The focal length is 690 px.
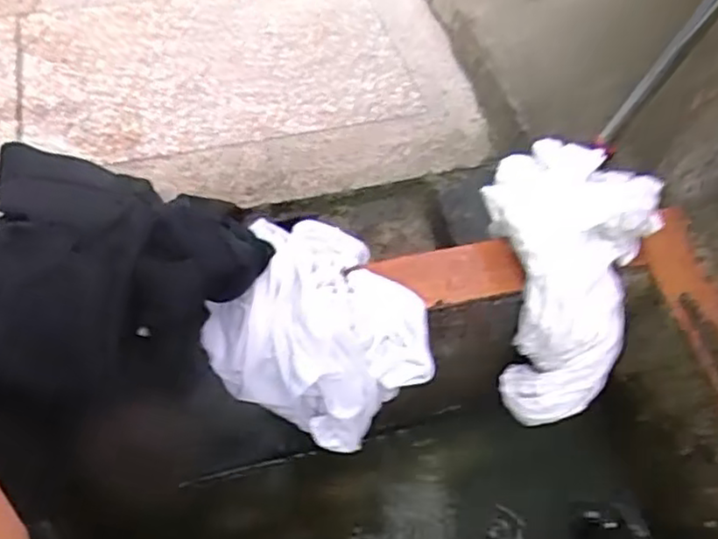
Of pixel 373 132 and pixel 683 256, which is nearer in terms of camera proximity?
pixel 683 256

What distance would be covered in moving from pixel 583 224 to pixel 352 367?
0.22 meters

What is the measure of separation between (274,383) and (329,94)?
111.3 cm

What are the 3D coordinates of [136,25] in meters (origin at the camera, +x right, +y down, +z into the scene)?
(-0.523, -0.572, 1.628)

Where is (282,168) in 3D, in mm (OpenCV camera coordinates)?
(-158, -209, 1433)

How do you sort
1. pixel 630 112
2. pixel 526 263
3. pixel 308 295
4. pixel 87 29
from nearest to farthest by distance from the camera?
1. pixel 308 295
2. pixel 526 263
3. pixel 630 112
4. pixel 87 29

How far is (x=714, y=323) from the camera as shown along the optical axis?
0.58 meters

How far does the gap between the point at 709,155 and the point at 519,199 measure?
208 millimetres

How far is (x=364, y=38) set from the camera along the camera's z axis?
1.64 metres

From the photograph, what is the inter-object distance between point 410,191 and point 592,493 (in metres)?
0.85

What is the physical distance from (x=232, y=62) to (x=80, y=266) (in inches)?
48.61

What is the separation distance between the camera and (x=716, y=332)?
579 millimetres

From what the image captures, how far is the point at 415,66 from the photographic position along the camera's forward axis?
1.60 m

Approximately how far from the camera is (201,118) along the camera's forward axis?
1.48 m

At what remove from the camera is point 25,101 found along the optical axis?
5.003 ft

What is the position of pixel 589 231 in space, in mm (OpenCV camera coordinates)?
(187, -31, 562)

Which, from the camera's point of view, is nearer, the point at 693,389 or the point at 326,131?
the point at 693,389

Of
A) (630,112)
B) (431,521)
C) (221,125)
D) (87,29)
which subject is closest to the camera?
(431,521)

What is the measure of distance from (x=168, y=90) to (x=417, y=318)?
3.826 ft

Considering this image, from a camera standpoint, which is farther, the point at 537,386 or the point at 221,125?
the point at 221,125

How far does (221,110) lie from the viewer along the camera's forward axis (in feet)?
4.93

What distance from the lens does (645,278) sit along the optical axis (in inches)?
24.29

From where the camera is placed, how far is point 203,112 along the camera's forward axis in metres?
1.50
